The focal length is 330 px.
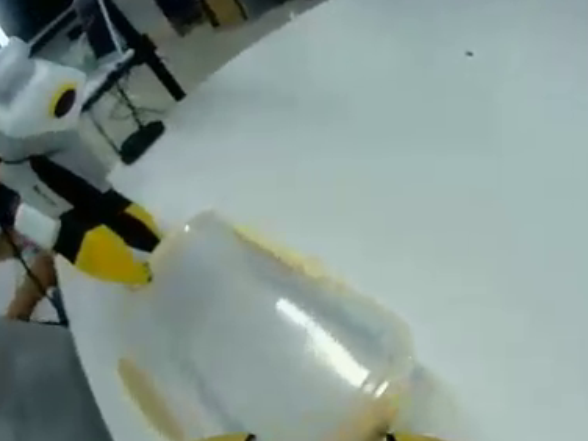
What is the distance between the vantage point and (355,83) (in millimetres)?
397

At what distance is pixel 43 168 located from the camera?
0.203 metres

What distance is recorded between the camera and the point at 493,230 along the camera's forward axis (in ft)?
0.676

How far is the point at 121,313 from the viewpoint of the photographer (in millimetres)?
314

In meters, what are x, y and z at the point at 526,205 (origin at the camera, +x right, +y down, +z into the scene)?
(0.173, -0.019, 0.206)

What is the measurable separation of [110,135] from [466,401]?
1.105 m

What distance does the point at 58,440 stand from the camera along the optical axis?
0.201 metres

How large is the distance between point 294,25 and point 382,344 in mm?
740

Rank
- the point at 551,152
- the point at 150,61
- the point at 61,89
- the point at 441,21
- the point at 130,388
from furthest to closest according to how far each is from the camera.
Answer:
1. the point at 150,61
2. the point at 441,21
3. the point at 130,388
4. the point at 551,152
5. the point at 61,89

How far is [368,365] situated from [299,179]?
0.622ft

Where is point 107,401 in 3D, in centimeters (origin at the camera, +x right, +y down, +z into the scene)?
(-19.0, 16.7, 25.3)

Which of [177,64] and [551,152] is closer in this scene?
[551,152]

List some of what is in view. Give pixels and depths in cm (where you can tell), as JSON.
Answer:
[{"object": "chair", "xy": [7, 426]}, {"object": "container", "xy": [265, 347], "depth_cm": 21.9}]

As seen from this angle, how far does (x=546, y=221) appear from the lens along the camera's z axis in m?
0.191

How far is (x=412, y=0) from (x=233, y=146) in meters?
0.531

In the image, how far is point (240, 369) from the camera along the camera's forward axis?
0.710ft

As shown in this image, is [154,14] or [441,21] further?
[154,14]

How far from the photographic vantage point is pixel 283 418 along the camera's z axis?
0.602 feet
